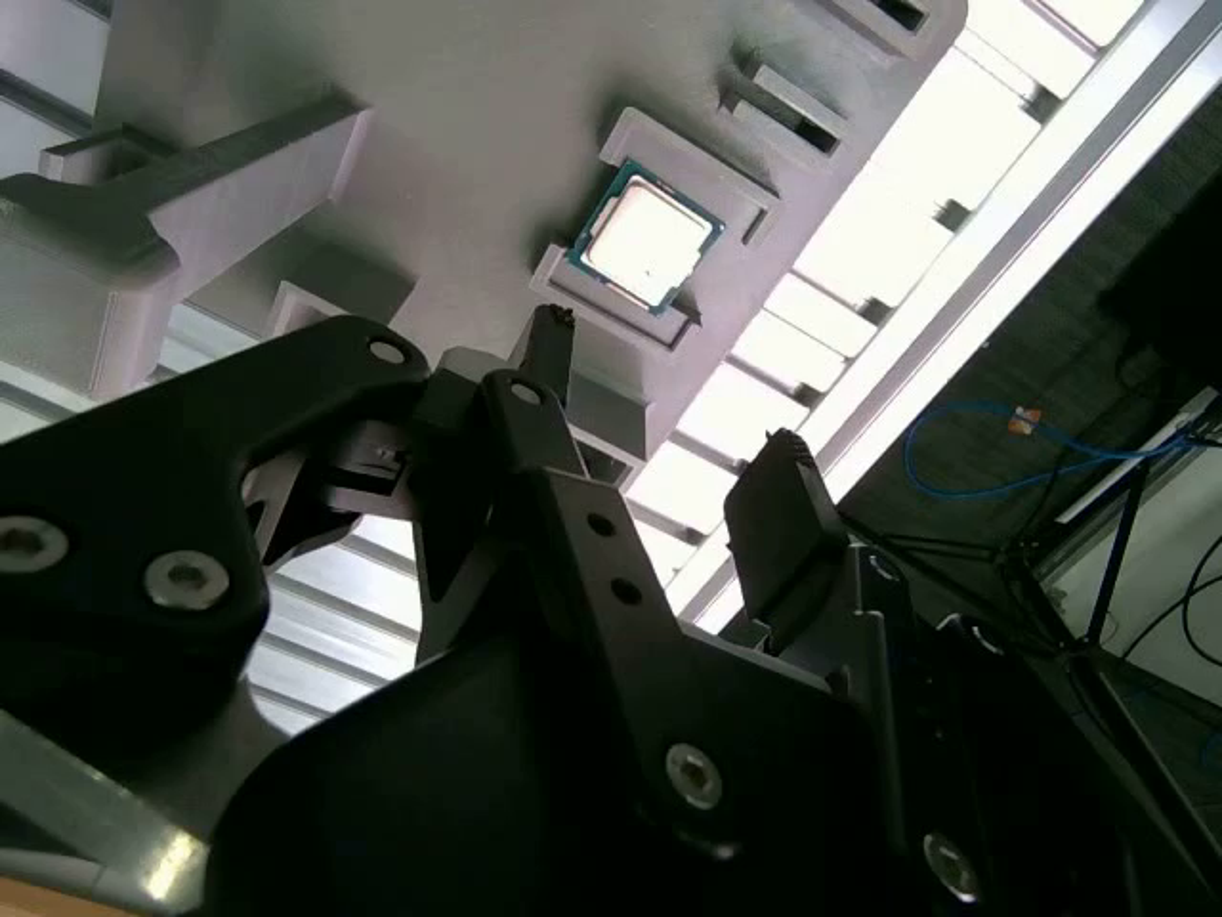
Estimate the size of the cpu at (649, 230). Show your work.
Real size: about 3.6 cm
Endpoints: (611, 286), (676, 192)
Size in pixels = sqrt((676 - 611)^2 + (286 - 192)^2) = 114 px
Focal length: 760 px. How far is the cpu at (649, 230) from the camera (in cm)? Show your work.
Distance from the camera = focal length * real size / size in pixels = 760 * 3.6 / 114 = 24.0 cm
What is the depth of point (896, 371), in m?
0.284
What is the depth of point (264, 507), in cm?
9.1
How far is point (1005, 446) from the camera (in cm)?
128.5
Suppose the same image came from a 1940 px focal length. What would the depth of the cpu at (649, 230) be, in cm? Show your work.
Distance from the camera = focal length * real size / size in pixels = 1940 * 3.6 / 114 = 61.3 cm
